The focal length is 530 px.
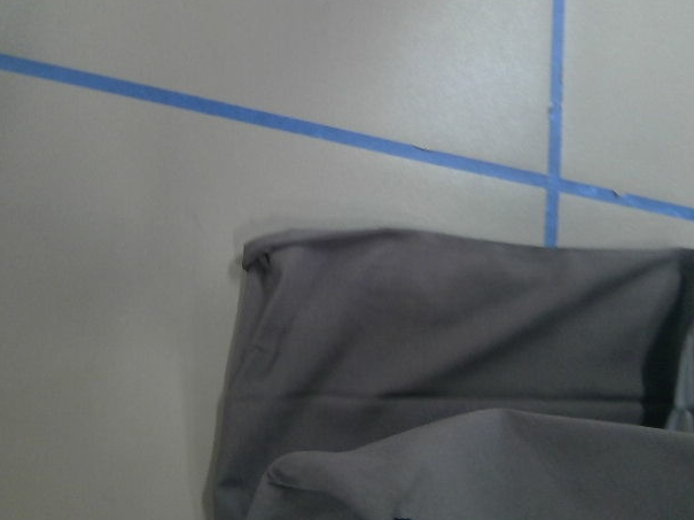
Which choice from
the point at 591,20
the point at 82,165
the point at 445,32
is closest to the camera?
the point at 82,165

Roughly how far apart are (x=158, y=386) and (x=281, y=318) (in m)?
0.08

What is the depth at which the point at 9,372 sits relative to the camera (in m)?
0.29

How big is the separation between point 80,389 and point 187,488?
0.08 metres

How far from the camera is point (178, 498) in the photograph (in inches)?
11.48

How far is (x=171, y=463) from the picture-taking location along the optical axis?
294 millimetres

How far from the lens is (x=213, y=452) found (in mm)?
300

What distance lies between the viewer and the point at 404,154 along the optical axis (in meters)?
0.36

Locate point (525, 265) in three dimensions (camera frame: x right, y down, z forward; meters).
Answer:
(0.119, 0.004, 0.356)

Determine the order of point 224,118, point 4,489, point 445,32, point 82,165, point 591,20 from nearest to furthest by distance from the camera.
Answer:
1. point 4,489
2. point 82,165
3. point 224,118
4. point 445,32
5. point 591,20

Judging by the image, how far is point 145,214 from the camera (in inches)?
12.52

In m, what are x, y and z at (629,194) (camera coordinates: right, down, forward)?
(0.204, -0.047, 0.386)

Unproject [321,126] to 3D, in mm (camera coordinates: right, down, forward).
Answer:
(-17, -87, 351)

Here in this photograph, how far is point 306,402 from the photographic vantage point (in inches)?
12.30

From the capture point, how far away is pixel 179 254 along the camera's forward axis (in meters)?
0.32

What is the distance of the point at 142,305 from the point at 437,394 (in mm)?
184

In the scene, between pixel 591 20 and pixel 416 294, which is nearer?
pixel 416 294

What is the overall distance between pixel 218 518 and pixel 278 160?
0.21 metres

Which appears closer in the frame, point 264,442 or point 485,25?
point 264,442

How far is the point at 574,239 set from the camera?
373 millimetres

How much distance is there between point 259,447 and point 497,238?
0.20m

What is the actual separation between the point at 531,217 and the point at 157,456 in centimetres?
27.9

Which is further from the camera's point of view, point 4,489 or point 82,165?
point 82,165
